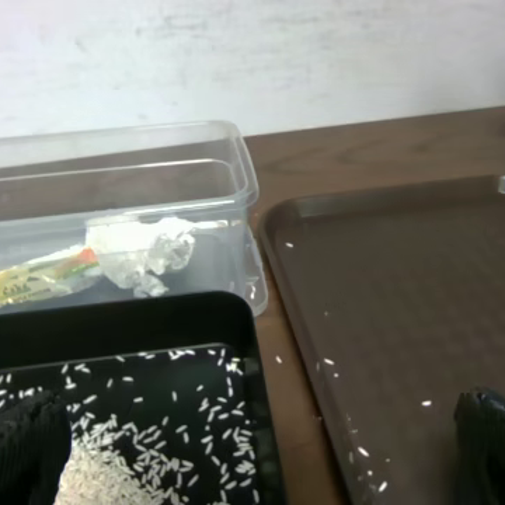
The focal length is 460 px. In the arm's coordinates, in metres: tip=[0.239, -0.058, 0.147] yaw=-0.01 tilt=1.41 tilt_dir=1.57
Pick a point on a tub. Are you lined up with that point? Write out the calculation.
Tub: pixel (32, 183)
Spot straight below the gripper: below the picture
Offset right in the picture ≈ -0.192 m
Offset up in the picture ≈ 0.285 m
Picture right, in the arm's axes = (cos(yaw), sin(yaw)) = (cos(-0.01), sin(-0.01)) = (1.000, -0.010)
Picture up, in the arm's axes = (-sin(yaw), cos(yaw)) = (0.010, 1.000)
Move = offset right × picture right + offset up × picture up = -0.192 × (1.000, -0.010) + 0.285 × (0.010, 1.000) = (-0.189, 0.287) m
New position = tip + move = (0.239, -0.058) + (-0.189, 0.287) = (0.050, 0.229) m
Length of the move = √((-0.189)² + 0.287²) = 0.344 m
Lined up (within 0.02 m)? 0.344 ≥ 0.02, so no
